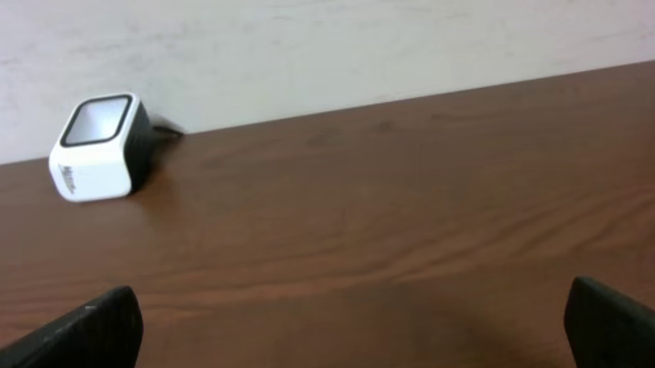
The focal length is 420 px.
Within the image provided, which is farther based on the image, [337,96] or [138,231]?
[337,96]

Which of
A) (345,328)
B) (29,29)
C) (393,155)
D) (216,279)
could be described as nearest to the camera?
(345,328)

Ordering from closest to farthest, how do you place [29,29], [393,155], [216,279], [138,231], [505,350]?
1. [505,350]
2. [216,279]
3. [138,231]
4. [393,155]
5. [29,29]

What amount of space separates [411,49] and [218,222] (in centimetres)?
33.5

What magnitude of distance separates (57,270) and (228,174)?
0.187 m

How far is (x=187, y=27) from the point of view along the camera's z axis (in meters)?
0.526

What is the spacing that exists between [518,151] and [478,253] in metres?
0.163

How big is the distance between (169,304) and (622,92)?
0.561 meters

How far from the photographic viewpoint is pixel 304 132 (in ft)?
1.815

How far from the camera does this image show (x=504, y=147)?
1.447 feet

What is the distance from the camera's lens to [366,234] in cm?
36.6

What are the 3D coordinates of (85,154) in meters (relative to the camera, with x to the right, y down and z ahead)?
(-0.262, -0.033, 0.463)

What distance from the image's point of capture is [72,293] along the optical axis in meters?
0.367

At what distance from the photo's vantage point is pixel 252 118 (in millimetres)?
597

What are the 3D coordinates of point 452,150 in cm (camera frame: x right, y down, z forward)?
(13.8, -3.7, 45.6)

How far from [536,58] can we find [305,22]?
322mm

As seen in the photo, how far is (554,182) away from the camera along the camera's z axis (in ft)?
1.243

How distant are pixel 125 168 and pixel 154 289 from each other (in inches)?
6.80

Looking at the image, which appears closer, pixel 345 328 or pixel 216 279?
pixel 345 328

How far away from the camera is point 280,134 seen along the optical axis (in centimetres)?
55.7

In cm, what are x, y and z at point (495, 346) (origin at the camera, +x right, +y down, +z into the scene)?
(10.4, 10.1, 25.8)

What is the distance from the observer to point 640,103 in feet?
1.548

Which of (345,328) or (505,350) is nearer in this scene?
(505,350)
